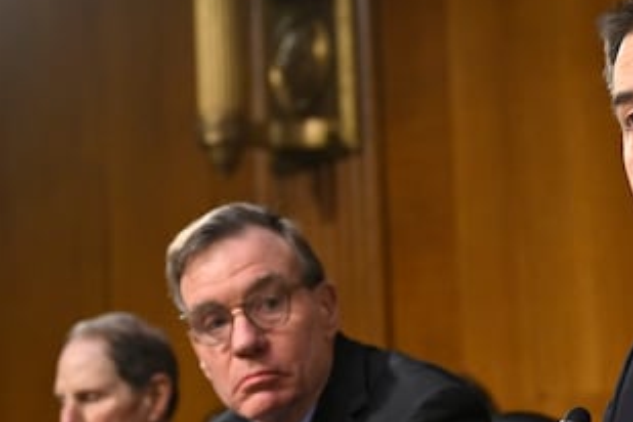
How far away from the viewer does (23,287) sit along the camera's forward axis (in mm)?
6901

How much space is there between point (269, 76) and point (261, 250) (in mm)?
2073

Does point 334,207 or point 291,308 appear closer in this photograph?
point 291,308

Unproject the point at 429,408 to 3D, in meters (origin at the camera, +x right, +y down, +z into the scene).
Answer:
(0.19, 0.33, 2.81)

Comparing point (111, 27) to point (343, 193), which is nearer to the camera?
point (343, 193)

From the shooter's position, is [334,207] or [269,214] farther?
[334,207]

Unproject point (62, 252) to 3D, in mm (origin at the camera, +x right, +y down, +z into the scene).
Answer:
(-988, 164, 6621)

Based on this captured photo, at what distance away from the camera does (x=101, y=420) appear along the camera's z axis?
4.19 metres

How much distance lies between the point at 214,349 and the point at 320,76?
2.06 meters

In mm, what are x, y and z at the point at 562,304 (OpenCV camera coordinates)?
(637, 242, 4313)

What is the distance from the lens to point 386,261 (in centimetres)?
487

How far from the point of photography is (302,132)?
4.94m

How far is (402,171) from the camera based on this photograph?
483 cm

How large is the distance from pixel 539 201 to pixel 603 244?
0.25m

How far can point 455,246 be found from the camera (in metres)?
4.64

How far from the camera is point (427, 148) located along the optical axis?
475cm

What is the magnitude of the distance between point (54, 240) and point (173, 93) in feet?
3.47

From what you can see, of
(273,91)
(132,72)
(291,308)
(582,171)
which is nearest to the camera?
(291,308)

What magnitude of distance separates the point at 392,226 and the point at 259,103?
0.64 m

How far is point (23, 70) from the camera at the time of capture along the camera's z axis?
6941 mm

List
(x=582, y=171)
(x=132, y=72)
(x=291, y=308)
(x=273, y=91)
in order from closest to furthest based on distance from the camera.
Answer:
(x=291, y=308) → (x=582, y=171) → (x=273, y=91) → (x=132, y=72)

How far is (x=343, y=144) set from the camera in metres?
4.92

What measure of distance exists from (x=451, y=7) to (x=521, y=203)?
0.62 meters
